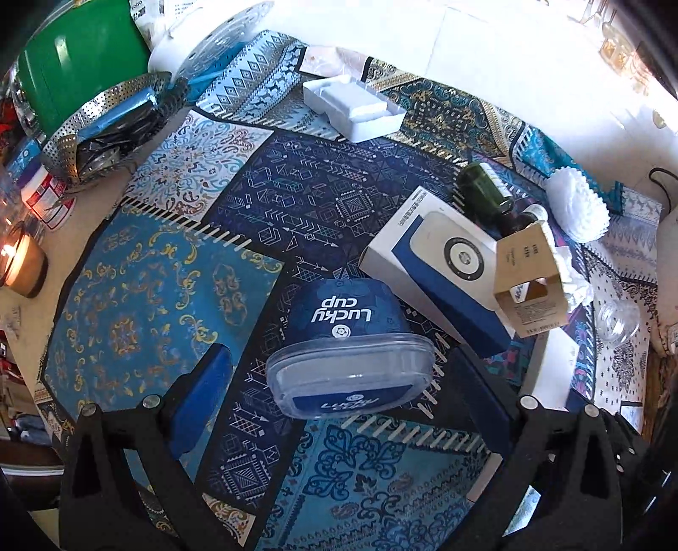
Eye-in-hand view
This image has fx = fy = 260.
The white plastic tray at 354,106 and the dark green bottle at 487,186: which one is nearer to the camera? Tell me briefly. The dark green bottle, by the look of it.
Pixel 306,411 and the patterned blue cloth at 140,305: which one is nearer to the camera? Tell me briefly. Pixel 306,411, by the look of it.
The blue Lucky Cup tub at 349,349 and the small brown carton at 529,284: which one is nearer to the camera? Tell me briefly. The blue Lucky Cup tub, by the look of it.
The white-and-navy box at 441,271 and pixel 378,353: which one is nearer to the camera? Tell me briefly. Pixel 378,353, by the look of it.
In this picture, how far from the camera is pixel 273,467 in cm? Tell me briefly. 11.7 cm or so.
Tell me: pixel 261,446 or pixel 452,248, which is nearer the camera? Tell me briefly. Pixel 261,446 sits closer.
Work out how far the white-and-navy box at 441,271 is from the dark green bottle at 487,186. Use cm. Tell me briefly. approx 11.0 cm
